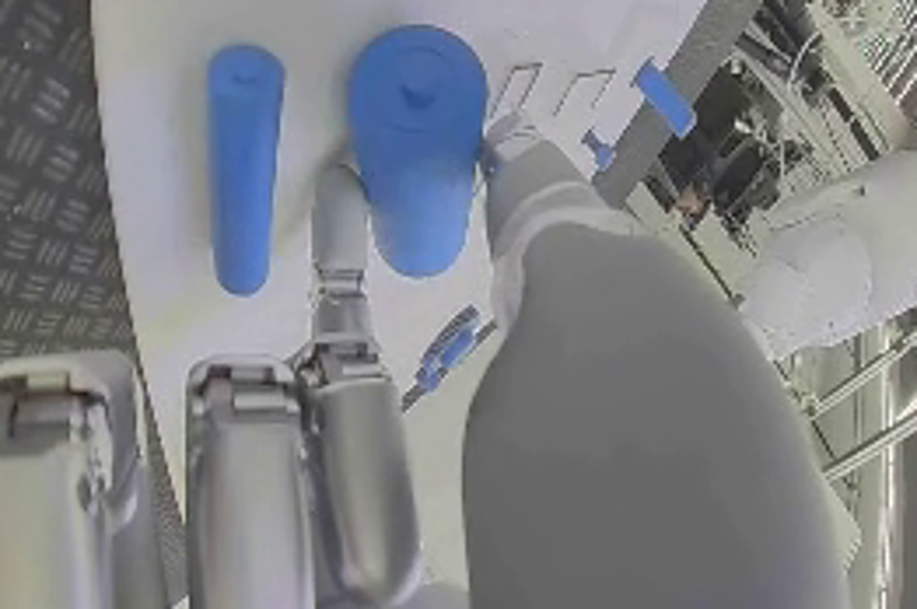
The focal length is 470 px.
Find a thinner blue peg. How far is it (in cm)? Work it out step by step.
Pixel: (243, 166)
Edges: (245, 47), (245, 295)
Apparent size = 295 - 47 = 248 px
Actual size ~ 4.8 cm
Distance from the camera = focal length * actual size / apparent size = 470 * 4.8 / 248 = 9.1 cm
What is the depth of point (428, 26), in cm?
11.0
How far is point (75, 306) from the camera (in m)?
0.094
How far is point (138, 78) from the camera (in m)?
0.070
